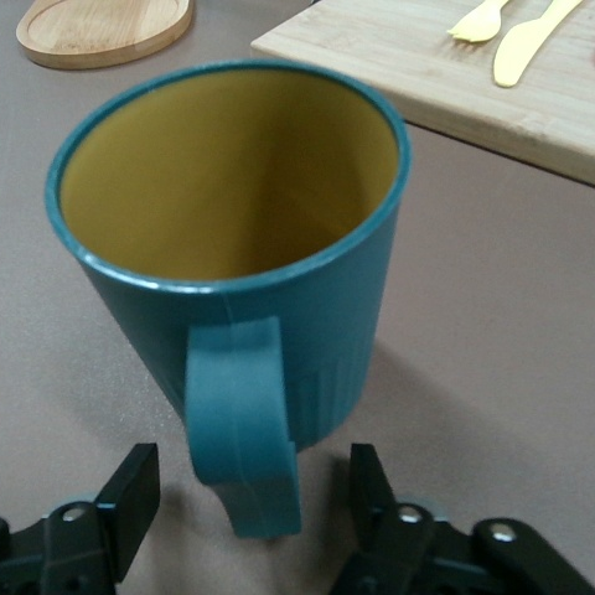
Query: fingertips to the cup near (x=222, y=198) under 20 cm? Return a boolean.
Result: true
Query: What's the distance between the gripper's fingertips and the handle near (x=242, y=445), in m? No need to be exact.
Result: 0.09 m
